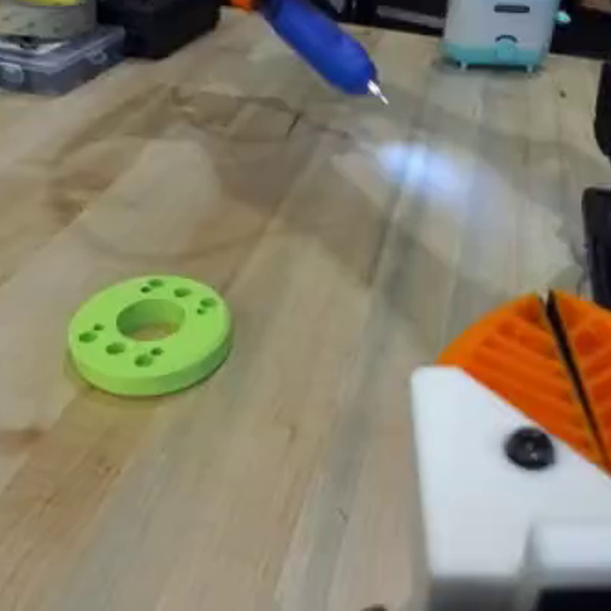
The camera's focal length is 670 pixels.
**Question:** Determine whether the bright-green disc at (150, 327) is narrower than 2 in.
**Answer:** no

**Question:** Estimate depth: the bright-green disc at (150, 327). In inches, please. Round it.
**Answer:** That's 16 in.

